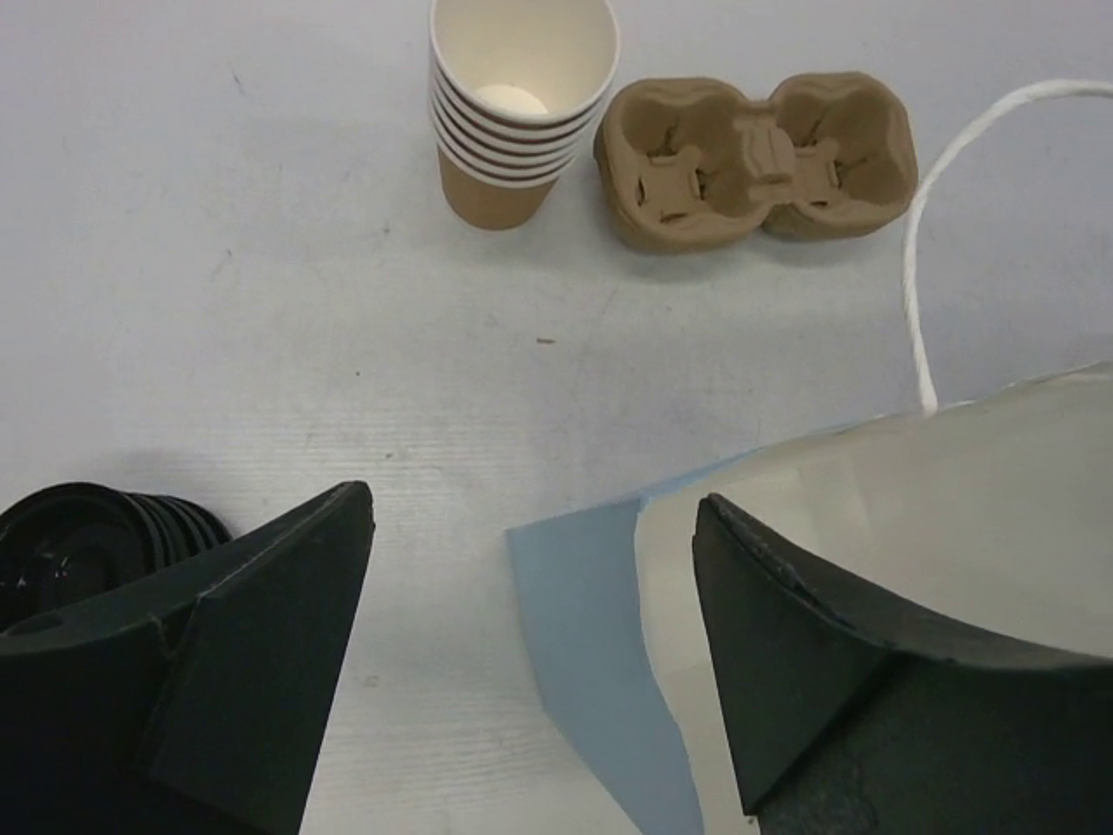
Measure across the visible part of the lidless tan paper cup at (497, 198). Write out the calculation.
Actual size ≈ 5.9 cm
Opposite edges: (442, 184), (536, 209)
Size in pixels = √((536 − 442)² + (209 − 184)²) = 97 px
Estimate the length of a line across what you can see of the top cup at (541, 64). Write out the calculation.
Actual size ≈ 8.3 cm
Opposite edges: (437, 64), (616, 64)
Size in pixels = 616 − 437 = 179 px
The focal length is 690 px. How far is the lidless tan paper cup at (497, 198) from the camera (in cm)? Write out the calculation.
Distance = focal length × actual size / size in pixels = 690 × 5.9 / 97 = 42.0 cm
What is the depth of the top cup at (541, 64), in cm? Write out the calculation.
Distance = focal length × actual size / size in pixels = 690 × 8.3 / 179 = 32.0 cm
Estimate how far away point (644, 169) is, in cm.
45.4
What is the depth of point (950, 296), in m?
0.519
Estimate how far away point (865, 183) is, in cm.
47.1
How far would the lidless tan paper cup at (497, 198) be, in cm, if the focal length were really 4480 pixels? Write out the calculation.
Distance = focal length × actual size / size in pixels = 4480 × 5.9 / 97 = 272.5 cm
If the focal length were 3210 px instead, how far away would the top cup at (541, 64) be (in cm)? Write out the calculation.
Distance = focal length × actual size / size in pixels = 3210 × 8.3 / 179 = 148.8 cm
